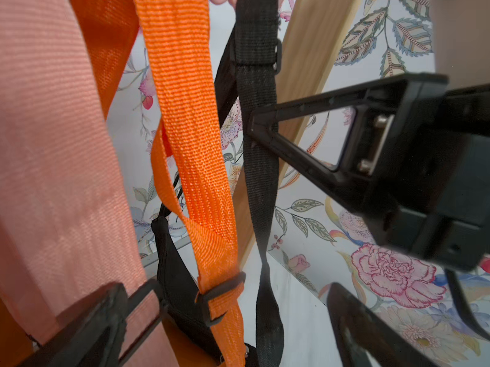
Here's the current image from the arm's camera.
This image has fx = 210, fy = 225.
Query: Q: in the gripper's own frame, how should the end effector translate to align with the orange strap at (174, 20)? Give it in mm. A rough figure will do.
Result: Shift it 19 millimetres left and 102 millimetres up.
Query: How far should the end effector advance along its axis to be level with the orange strap at (174, 20)? Give it in mm. A rough figure will do.
Result: Around 29 millimetres to go.
